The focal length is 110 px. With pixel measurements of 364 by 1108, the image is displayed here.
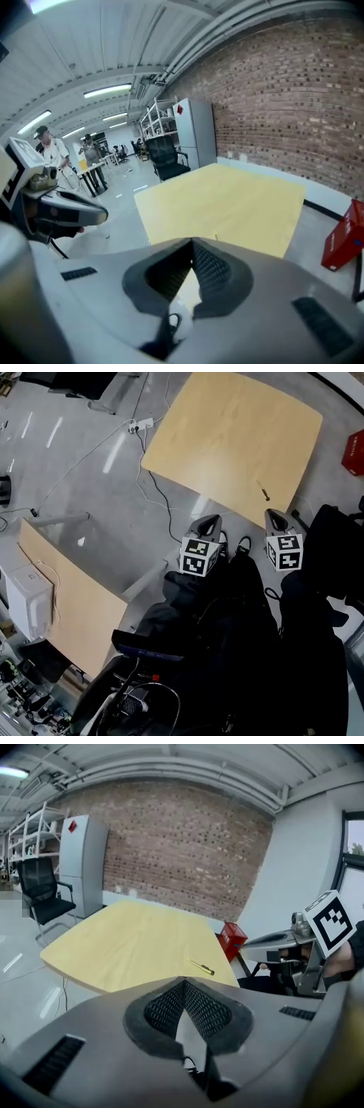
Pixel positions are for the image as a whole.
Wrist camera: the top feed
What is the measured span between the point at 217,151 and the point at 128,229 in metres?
2.073

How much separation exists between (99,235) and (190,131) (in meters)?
2.117

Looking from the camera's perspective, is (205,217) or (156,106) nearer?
(205,217)

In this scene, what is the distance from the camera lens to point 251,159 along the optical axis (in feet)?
4.940

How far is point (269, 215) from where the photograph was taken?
9.72 inches

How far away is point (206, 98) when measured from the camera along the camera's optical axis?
1.751 m

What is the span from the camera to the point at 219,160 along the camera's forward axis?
2.149m

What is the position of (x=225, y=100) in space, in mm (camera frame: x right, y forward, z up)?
(691, 1445, 1360)

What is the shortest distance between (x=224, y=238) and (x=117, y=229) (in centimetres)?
158.9

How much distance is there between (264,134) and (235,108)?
60.8 centimetres

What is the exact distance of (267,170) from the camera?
1314mm

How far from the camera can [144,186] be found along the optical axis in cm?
239.2

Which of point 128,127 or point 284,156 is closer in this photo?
point 284,156

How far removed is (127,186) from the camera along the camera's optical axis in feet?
8.629

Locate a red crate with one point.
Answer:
(347, 235)

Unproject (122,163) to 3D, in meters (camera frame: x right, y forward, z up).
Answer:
(-3.207, 5.470, 1.012)

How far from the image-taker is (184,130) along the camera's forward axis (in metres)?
1.815

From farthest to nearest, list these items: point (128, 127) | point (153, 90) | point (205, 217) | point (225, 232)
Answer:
1. point (128, 127)
2. point (153, 90)
3. point (205, 217)
4. point (225, 232)
